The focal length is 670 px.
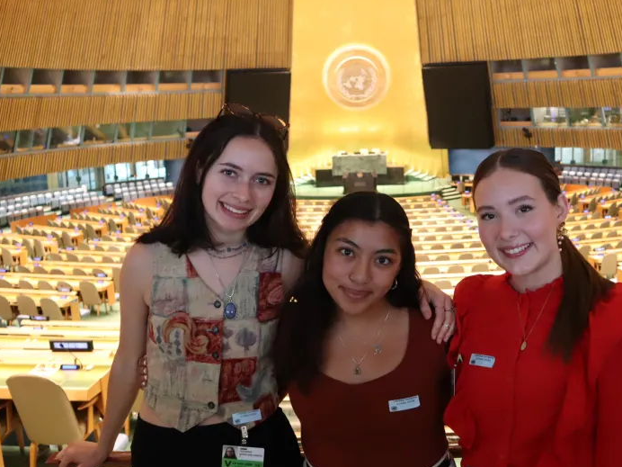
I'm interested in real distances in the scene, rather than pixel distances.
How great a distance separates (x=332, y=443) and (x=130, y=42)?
21.5 meters

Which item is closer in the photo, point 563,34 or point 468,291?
point 468,291

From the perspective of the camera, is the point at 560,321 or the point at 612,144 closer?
the point at 560,321

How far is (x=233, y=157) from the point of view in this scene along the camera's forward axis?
7.11 ft

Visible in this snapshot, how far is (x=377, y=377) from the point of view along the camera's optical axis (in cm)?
208

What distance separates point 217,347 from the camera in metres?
2.21

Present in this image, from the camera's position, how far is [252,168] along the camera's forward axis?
2.17m

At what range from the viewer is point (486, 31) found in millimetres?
22468

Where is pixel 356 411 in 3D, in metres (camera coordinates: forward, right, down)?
(2.07, 0.14, 0.55)

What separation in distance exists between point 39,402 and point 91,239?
1430 centimetres

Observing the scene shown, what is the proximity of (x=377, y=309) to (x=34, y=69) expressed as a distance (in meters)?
20.8

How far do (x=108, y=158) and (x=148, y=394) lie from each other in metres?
22.6

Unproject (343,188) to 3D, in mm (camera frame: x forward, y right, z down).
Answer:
(26119, 1302, -1762)

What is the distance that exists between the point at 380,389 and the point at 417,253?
38.3ft

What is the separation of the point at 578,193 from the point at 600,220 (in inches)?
216

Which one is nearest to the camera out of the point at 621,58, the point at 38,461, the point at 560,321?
the point at 560,321

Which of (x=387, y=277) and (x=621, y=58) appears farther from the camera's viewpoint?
(x=621, y=58)

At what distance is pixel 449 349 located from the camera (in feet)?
6.92

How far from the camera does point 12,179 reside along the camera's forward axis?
70.0 ft

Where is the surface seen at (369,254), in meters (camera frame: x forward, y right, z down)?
(2.08, 0.19, 0.06)

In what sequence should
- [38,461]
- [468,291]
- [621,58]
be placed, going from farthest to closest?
[621,58] → [38,461] → [468,291]

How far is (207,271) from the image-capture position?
2.23 m

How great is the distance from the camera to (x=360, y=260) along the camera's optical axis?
6.80 ft
